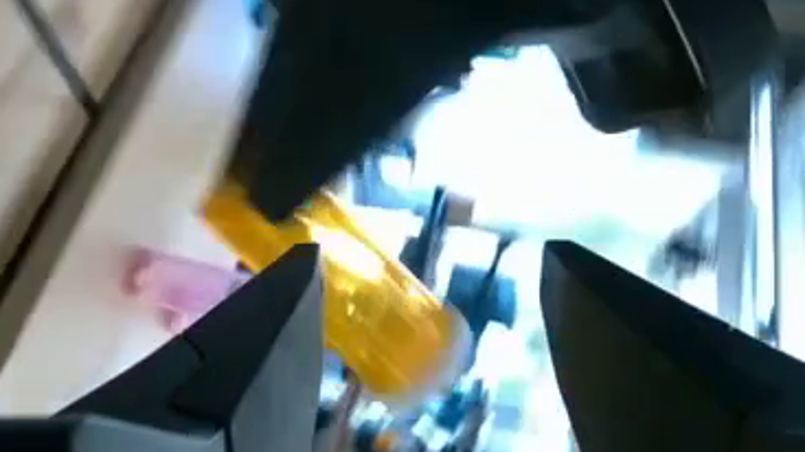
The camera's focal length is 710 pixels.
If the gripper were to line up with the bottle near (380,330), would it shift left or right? Left.
